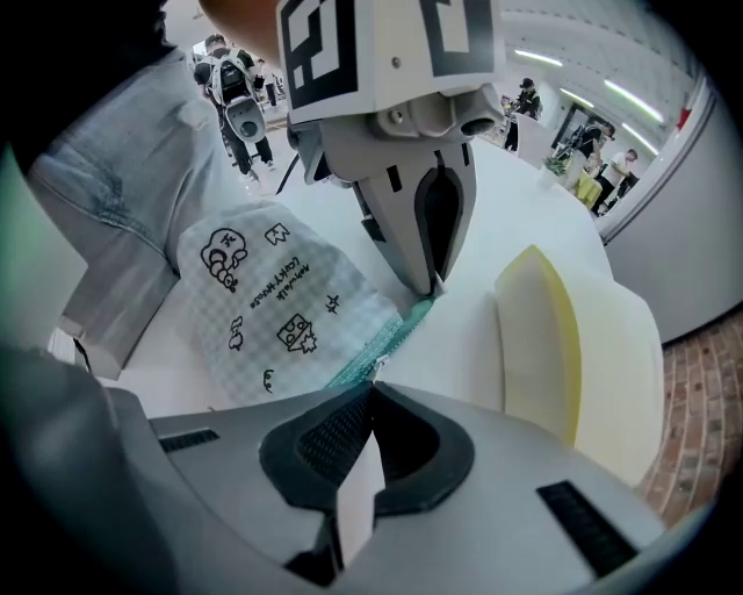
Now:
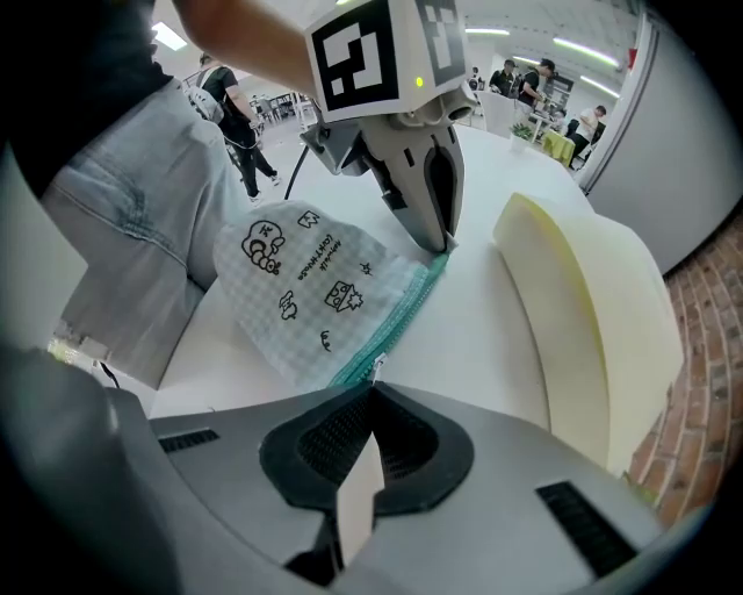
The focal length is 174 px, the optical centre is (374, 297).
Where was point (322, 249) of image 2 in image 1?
[283, 274]
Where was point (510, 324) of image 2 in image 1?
[482, 397]
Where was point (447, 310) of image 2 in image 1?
[414, 369]
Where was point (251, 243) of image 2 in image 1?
[211, 252]
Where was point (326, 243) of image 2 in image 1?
[290, 268]
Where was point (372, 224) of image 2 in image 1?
[356, 246]
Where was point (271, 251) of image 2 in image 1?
[231, 264]
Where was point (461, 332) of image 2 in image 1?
hidden
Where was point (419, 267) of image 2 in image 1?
[393, 316]
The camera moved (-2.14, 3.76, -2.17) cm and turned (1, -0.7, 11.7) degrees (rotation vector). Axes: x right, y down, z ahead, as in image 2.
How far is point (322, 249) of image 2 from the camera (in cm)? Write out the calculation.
Match in image 1: (283, 274)
Lens distortion: small
Without the rotation = (283, 274) rotated by (-1, 0.7, -11.7) degrees = (283, 296)
Disparity in y = 296 − 249 = 47 px
Pixels from centre = 296 − 297 = -1 px
Depth = (focal length × move down − pixels from centre × move ahead) ÷ disparity = (174 × 3.76 − (-1) × (-2.17)) ÷ 47 = (654.24 − 2.17) ÷ 47 = 652.07 ÷ 47 = 13.9 cm
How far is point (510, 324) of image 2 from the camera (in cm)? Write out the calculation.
Match in image 1: (482, 397)
Lens distortion: too large to triangulate
Estimated depth ≈ 13.5 cm
